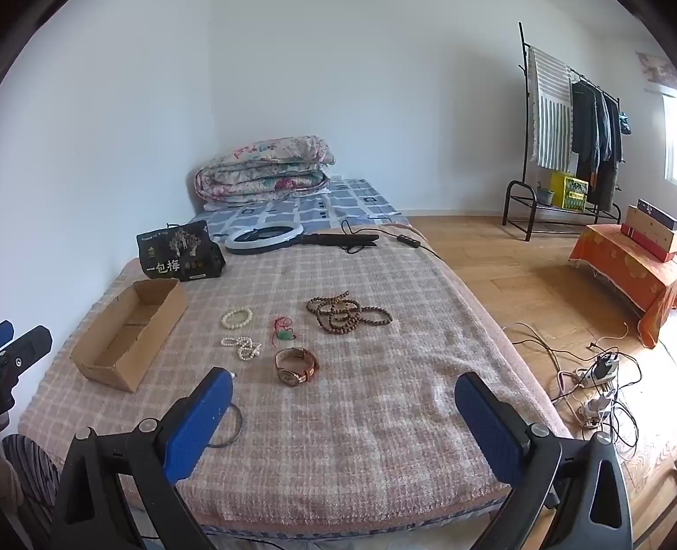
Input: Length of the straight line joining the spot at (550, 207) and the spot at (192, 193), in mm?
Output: 2361 mm
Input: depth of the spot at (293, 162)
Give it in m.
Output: 1.273 m
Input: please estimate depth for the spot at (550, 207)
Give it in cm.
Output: 148.3 cm
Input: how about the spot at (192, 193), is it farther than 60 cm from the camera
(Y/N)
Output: Y
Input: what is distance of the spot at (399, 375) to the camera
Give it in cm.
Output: 34.2 cm
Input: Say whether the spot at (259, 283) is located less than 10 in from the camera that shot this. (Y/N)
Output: N
